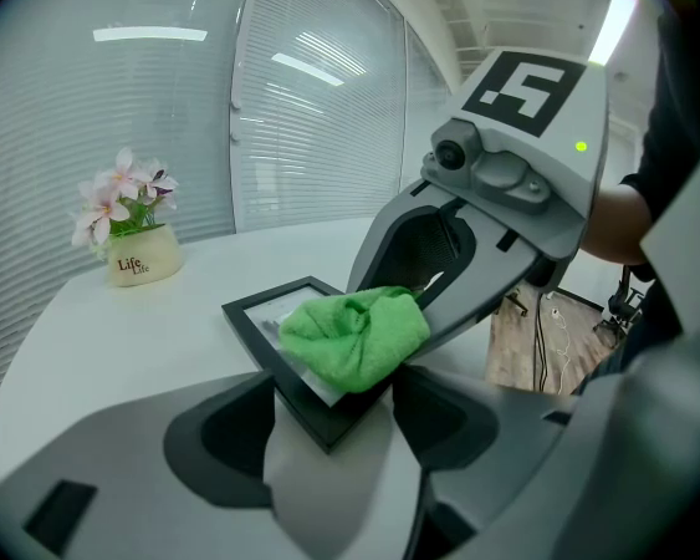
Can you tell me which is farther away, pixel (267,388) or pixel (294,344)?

pixel (294,344)

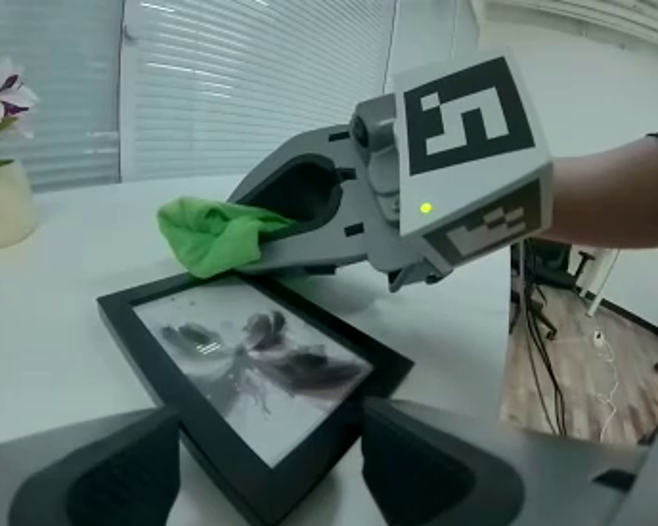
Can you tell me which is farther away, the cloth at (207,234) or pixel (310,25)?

pixel (310,25)

